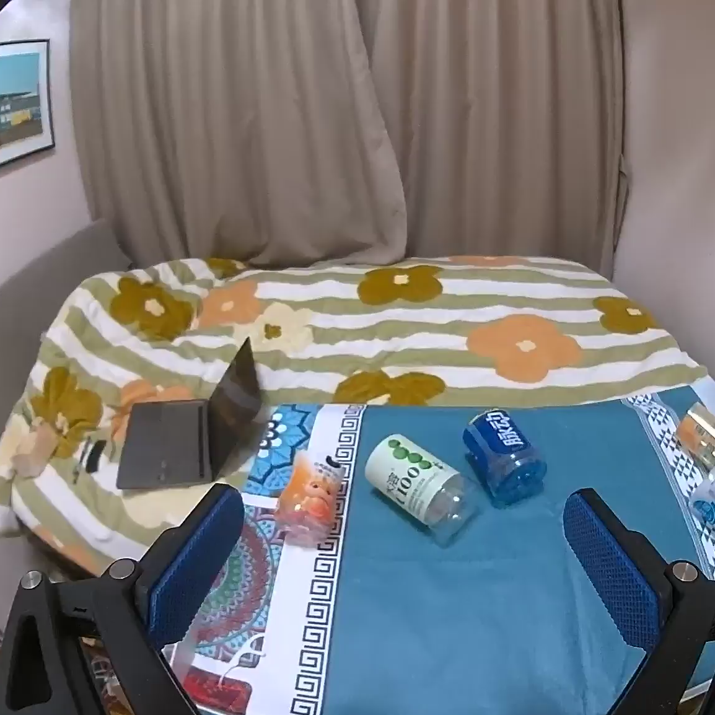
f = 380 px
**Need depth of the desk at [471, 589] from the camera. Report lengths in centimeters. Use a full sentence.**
In camera coordinates, the desk at [471, 589] has a depth of 32.1 cm.

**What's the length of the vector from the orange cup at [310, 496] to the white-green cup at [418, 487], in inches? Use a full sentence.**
The white-green cup at [418, 487] lies at a distance from the orange cup at [310, 496] of about 4.1 in.

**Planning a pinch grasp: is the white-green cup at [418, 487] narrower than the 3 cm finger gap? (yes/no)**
No

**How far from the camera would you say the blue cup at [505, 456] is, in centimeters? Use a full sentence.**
Looking through the camera, the blue cup at [505, 456] is about 37.4 cm away.

